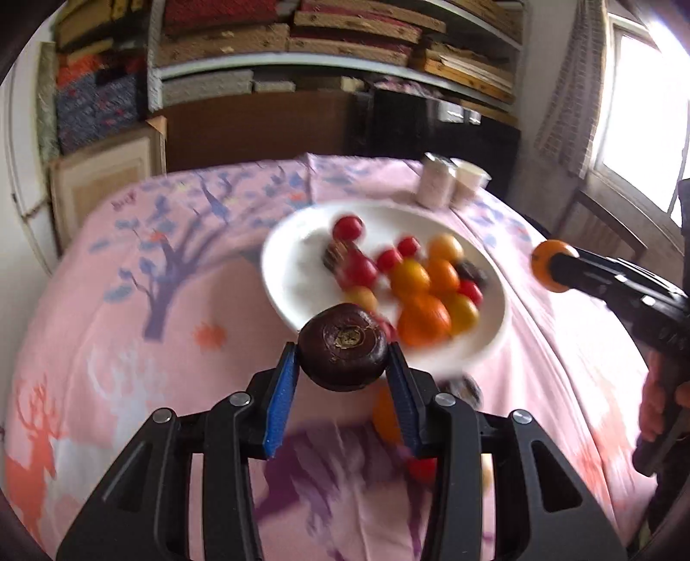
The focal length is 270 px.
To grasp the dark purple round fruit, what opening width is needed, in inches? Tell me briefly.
I'd say 1.5 in.
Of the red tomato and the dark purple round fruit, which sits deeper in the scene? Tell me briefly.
It's the red tomato.
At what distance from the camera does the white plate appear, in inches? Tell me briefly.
Looks like 11.3 in.
